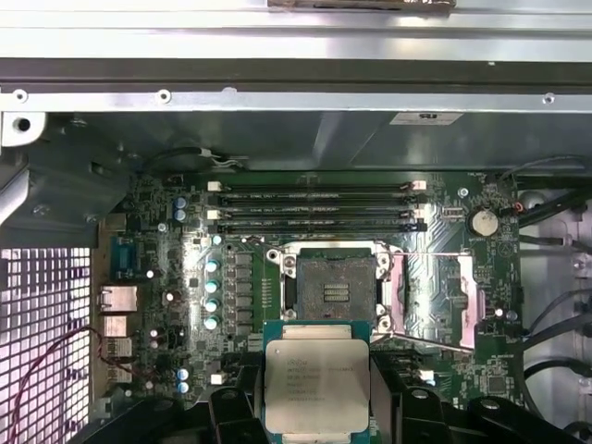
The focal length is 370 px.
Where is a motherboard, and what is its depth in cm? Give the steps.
Position in the image: (220, 253)
Edge pixels: (104, 288), (520, 289)
Span in the image = √((520 - 104)² + (289 - 288)²) = 416 px
Actual span ≈ 30.1 cm
Depth = focal length · actual span / span in the image = 370 · 30.1 / 416 = 26.8 cm
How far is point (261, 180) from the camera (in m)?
0.28
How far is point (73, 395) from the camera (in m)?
0.21
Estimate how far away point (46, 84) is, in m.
0.13
